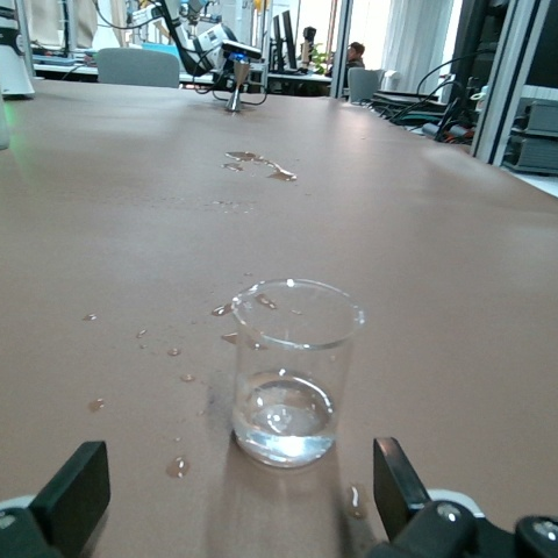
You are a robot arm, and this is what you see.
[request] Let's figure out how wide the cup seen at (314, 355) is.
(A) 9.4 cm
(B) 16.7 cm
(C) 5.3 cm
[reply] (C) 5.3 cm
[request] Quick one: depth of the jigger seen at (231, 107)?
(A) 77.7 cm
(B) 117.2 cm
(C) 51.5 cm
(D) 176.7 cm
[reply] (B) 117.2 cm
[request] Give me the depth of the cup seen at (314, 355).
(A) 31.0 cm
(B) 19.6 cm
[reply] (B) 19.6 cm
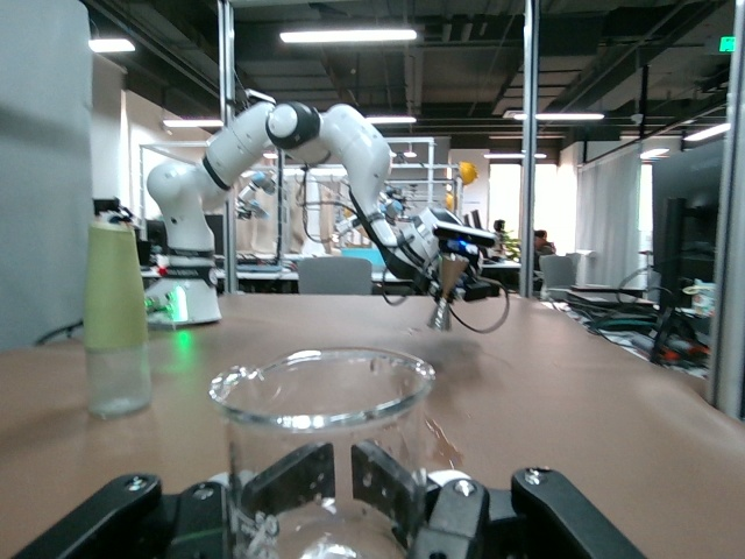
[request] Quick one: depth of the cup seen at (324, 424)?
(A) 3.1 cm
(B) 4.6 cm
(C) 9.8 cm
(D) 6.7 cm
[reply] (C) 9.8 cm
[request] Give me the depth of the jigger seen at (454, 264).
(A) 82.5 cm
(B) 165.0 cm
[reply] (A) 82.5 cm
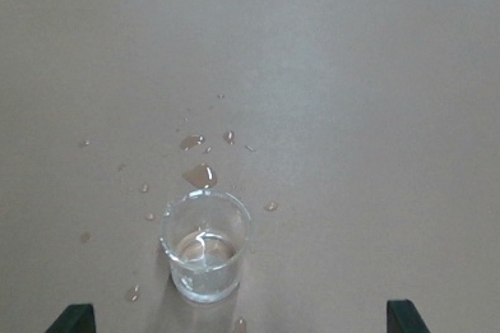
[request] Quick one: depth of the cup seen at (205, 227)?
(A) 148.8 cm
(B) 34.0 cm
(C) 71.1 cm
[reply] (B) 34.0 cm
